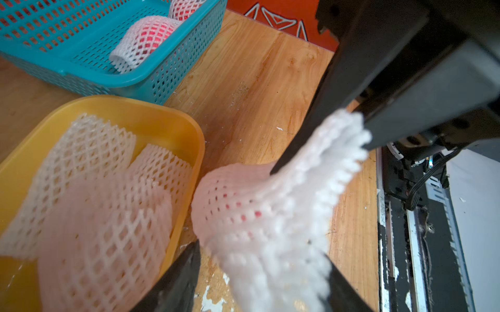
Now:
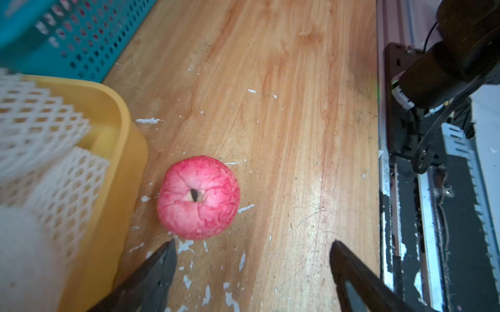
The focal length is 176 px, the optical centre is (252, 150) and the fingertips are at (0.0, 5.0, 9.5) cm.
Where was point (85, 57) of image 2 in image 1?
[162, 87]
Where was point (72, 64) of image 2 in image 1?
[154, 92]
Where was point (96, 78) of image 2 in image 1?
[161, 102]
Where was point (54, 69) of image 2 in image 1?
[145, 96]
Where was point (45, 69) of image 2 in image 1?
[142, 95]
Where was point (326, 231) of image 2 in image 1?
[337, 249]
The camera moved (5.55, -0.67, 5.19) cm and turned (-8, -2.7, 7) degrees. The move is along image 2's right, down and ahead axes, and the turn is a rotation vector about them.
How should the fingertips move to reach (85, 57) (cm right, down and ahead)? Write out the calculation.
In image 1: (162, 87)
Lens distortion: small
With the camera's turn undone = (162, 87) rotated by (8, 2.7, -7) degrees = (159, 71)
Disparity in x = 159 - 85 = 74 px
Pixels from centre = 159 - 252 = -93 px
Depth = (focal length · move right - pixels from centre · move ahead) / disparity = (176 · 5.55 - (-93) · 5.19) / 74 = (976.8 - (-482.67)) / 74 = 1459.47 / 74 = 19.7 cm
Right of the camera ≈ -18.9 cm
Down from the camera ≈ -9.9 cm
From the fingertips = (right, down, depth) - fingertips = (-18.9, -9.9, 19.7) - (0.0, 5.0, 9.5) = (-18.9, -14.9, 10.2) cm
Between the fingers? no
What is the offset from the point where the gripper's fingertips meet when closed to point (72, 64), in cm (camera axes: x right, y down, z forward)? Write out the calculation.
In image 1: (154, 92)
Lens distortion: small
With the camera's turn undone = (154, 92) rotated by (8, 2.7, -7) degrees = (152, 78)
Disparity in x = 152 - 72 = 80 px
Pixels from centre = 152 - 252 = -100 px
Depth = (focal length · move right - pixels from centre · move ahead) / disparity = (176 · 5.55 - (-100) · 5.19) / 80 = (976.8 - (-519)) / 80 = 1495.8 / 80 = 18.7 cm
Right of the camera ≈ -19.4 cm
Down from the camera ≈ -8.7 cm
From the fingertips = (right, down, depth) - fingertips = (-19.4, -8.7, 18.7) - (0.0, 5.0, 9.5) = (-19.4, -13.7, 9.2) cm
Between the fingers? no
